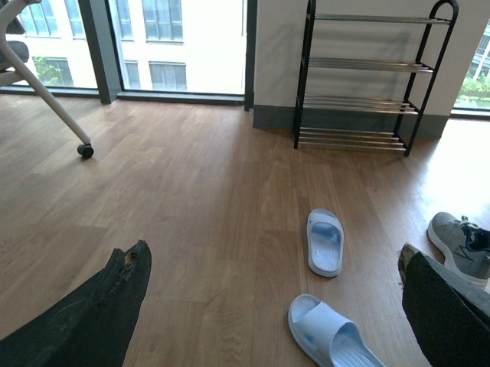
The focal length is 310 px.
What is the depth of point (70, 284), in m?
0.70
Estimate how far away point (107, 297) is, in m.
0.07
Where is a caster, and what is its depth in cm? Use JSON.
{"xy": [85, 150], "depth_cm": 122.9}
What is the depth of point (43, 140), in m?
1.40
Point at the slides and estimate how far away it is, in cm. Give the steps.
Pixel: (325, 241)
Opposite edges: (308, 243), (343, 243)
Span in the image = 343 − 308 = 35 px
Real span ≈ 9.2 cm
Distance from the camera = focal length × real span ÷ span in the image = 310 × 9.2 ÷ 35 = 81.5 cm
